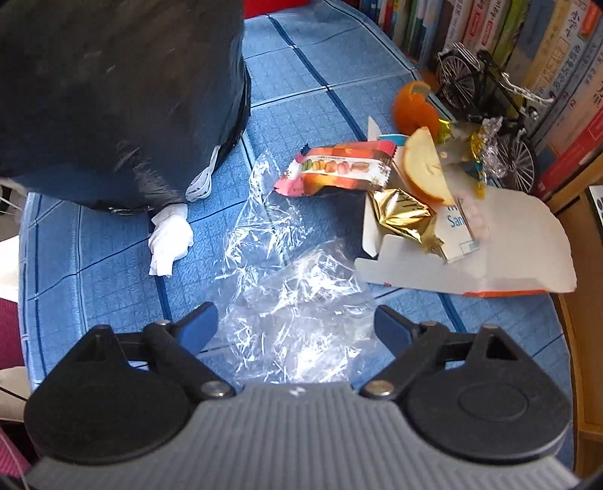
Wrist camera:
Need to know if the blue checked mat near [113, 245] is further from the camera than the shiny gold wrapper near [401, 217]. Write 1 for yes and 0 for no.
1
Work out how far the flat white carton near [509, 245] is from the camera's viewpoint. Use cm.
18.1 cm
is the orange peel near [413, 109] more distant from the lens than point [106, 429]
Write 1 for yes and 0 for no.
1
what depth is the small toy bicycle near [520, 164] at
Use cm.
18.7 cm
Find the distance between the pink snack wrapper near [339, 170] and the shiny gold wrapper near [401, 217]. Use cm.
5.3 cm
